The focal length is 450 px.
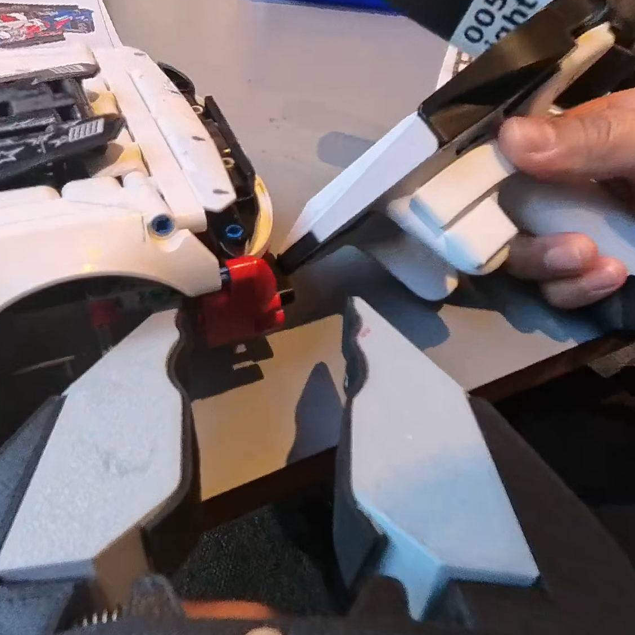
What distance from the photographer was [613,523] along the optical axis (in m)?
0.256

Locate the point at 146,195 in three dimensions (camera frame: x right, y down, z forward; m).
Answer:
(-0.045, -0.031, 0.114)

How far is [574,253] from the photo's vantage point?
0.188 metres

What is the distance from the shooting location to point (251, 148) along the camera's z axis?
0.880ft

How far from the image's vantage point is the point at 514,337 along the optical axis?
0.203 m

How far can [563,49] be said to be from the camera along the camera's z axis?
0.524ft

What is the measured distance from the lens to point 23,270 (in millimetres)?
95

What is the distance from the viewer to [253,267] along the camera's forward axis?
12.7 cm

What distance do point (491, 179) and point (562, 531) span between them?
0.418 ft

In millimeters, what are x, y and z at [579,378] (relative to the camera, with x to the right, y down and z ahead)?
(187, 47, 351)

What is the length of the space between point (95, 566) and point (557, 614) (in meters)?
0.061

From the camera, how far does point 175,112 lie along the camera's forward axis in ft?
0.475

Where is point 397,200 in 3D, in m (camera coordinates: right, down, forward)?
(0.026, -0.039, 0.164)

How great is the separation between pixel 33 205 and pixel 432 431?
0.104m

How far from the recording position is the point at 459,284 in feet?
0.719
